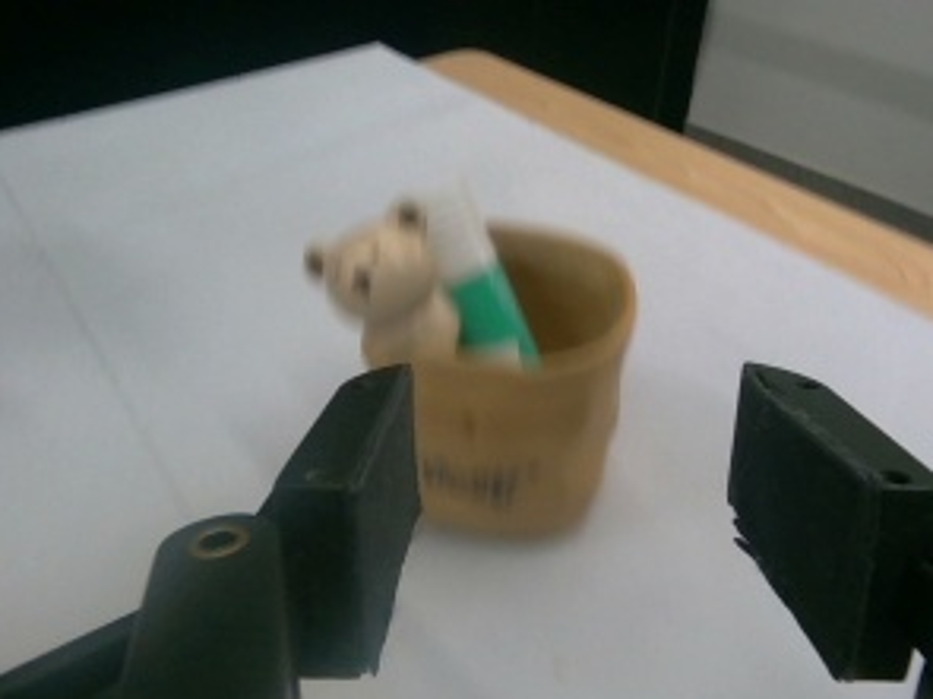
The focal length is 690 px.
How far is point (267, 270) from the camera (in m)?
0.338
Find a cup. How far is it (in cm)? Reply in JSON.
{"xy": [526, 428], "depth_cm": 18.1}
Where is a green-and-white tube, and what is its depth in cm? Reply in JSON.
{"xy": [475, 286], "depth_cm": 18.3}
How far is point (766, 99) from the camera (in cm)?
161.0
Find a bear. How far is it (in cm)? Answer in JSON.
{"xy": [374, 276], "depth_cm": 16.4}
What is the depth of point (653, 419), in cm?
26.2
